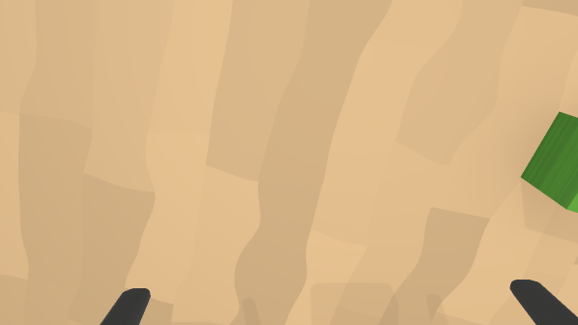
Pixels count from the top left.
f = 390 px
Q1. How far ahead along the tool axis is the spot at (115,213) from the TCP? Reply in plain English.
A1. The axial distance from the jaws to the spot at (115,213) is 9.3 centimetres.

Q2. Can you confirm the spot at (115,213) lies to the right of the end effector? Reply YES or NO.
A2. NO

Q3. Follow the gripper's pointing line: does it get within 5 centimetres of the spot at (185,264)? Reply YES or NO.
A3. NO

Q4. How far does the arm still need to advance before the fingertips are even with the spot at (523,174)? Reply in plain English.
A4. The axial distance from the jaws to the spot at (523,174) is 9.0 centimetres.

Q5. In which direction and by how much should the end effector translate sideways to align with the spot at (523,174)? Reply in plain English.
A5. Taken left-right from the claw, the spot at (523,174) is located 10.1 centimetres to the right.

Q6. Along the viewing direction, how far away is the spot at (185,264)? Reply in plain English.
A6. The depth of the spot at (185,264) is 20.3 centimetres.

